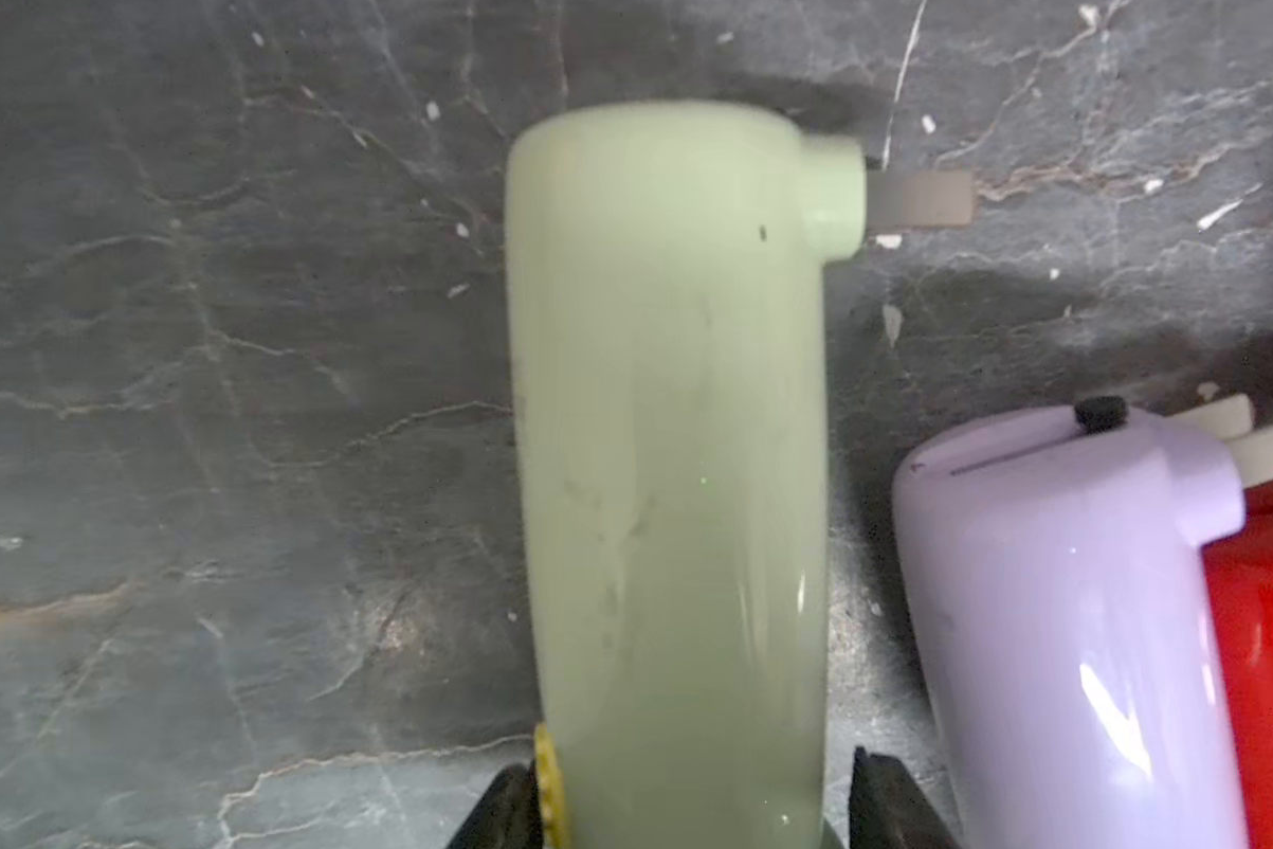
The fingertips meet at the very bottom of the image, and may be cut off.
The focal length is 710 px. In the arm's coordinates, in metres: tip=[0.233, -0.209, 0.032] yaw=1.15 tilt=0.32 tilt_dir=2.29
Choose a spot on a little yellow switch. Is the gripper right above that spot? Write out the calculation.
Little yellow switch: at (550, 795)
Spot straight below the gripper: (682, 722)
Gap right in the image ≈ -0.018 m
Gap up in the image ≈ 0.019 m, after correcting for the viewing angle (in raw pixels, the point is below the landing spot)
Image right, in the arm's axes = (cos(yaw), sin(yaw)) = (cos(1.15), sin(1.15)) = (0.408, 0.913)
Image up, in the arm's axes = (-sin(yaw), cos(yaw)) = (-0.913, 0.408)
Move = gap right × image right + gap up × image up = -0.018 × (0.408, 0.913) + 0.019 × (-0.913, 0.408) = (-0.025, -0.009) m
Target = tip + move = (0.233, -0.209) + (-0.025, -0.009) = (0.208, -0.218) m
Length of the move = √((-0.025)² + (-0.009)²) = 0.027 m
Lined up (within 0.02 m)? 0.027 ≥ 0.02, so no
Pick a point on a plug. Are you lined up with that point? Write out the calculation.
Plug: at (920, 196)
Spot straight below the gripper: (682, 722)
Gap right in the image ≈ 0.034 m
Gap up in the image ≈ 0.076 m
Image right, in the arm's axes = (cos(yaw), sin(yaw)) = (cos(1.15), sin(1.15)) = (0.408, 0.913)
Image up, in the arm's axes = (-sin(yaw), cos(yaw)) = (-0.913, 0.408)
Move = gap right × image right + gap up × image up = 0.034 × (0.408, 0.913) + 0.076 × (-0.913, 0.408) = (-0.056, 0.062) m
Target = tip + move = (0.233, -0.209) + (-0.056, 0.062) = (0.177, -0.147) m
Length of the move = √((-0.056)² + 0.062²) = 0.084 m
Lined up (within 0.02 m)? 0.084 ≥ 0.02, so no
